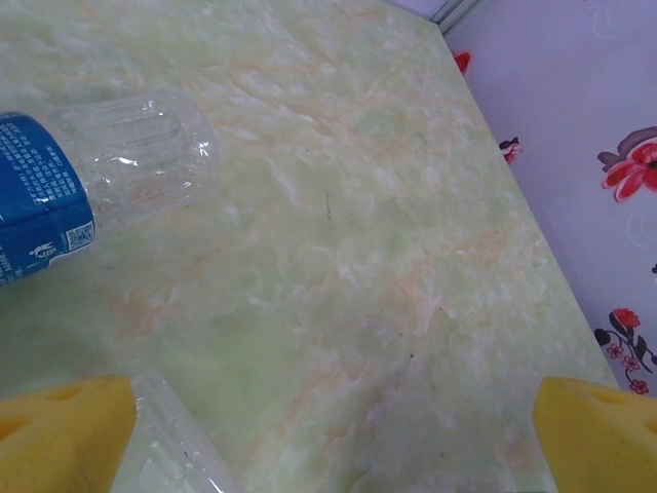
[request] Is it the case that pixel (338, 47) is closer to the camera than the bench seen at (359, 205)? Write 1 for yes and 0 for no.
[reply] 0
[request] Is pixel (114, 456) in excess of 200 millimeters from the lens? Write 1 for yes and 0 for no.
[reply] 0
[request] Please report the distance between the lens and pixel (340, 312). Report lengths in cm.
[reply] roughly 28.7 centimeters
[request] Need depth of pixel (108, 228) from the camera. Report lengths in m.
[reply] roughly 0.181 meters
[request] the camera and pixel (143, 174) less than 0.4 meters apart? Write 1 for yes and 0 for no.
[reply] 1
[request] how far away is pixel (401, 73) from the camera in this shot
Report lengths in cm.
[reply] roughly 49.3 centimeters
